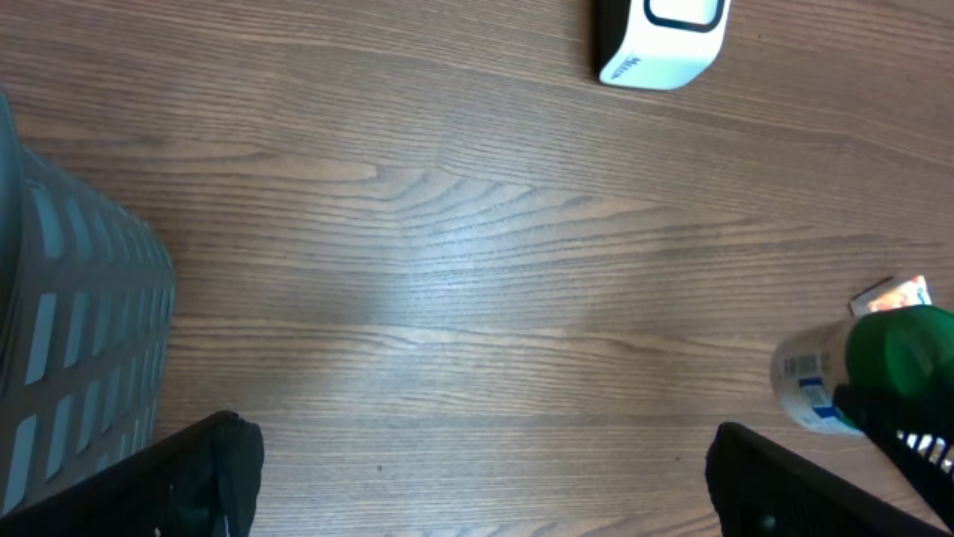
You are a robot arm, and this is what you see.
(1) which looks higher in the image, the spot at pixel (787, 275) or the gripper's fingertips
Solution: The spot at pixel (787, 275)
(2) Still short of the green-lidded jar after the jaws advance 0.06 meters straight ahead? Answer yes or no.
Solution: Yes
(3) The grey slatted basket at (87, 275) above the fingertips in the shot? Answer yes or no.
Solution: Yes
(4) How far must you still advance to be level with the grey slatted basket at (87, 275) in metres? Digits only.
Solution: 0.085
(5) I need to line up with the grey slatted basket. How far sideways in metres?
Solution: left 0.142
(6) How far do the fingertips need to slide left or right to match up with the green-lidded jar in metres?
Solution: right 0.209
